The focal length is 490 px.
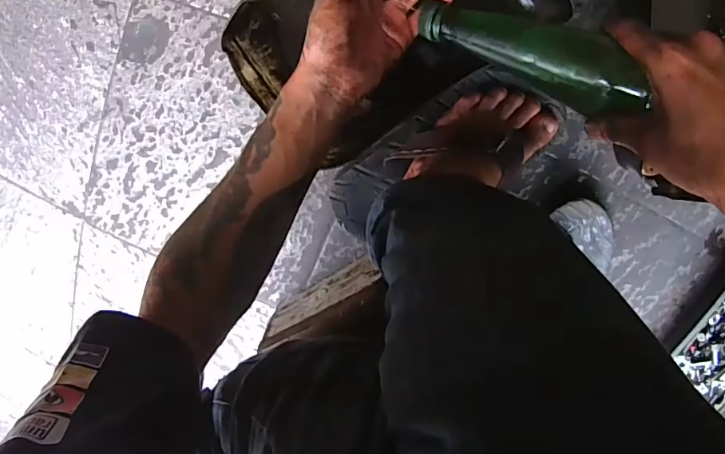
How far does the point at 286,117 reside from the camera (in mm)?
350

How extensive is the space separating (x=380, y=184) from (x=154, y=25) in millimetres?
300

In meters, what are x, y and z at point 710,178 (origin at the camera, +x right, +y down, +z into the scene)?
(0.167, -0.020, 0.192)

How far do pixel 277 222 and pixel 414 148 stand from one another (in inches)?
6.73

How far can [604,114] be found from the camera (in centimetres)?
25.5

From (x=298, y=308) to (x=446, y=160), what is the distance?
232 mm

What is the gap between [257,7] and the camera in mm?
440

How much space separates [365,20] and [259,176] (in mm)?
147

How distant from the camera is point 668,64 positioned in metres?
0.20

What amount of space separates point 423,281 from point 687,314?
0.50 meters

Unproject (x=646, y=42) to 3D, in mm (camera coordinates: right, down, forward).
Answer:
(150, -94, 214)

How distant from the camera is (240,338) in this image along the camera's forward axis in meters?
0.61

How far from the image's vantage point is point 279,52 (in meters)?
0.47

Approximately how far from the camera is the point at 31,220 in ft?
1.85

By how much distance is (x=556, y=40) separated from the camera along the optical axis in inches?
10.24

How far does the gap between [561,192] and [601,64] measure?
29.4 centimetres

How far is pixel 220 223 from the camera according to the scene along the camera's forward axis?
0.34 m

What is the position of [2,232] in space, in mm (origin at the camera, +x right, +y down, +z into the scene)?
(-522, 19, 575)
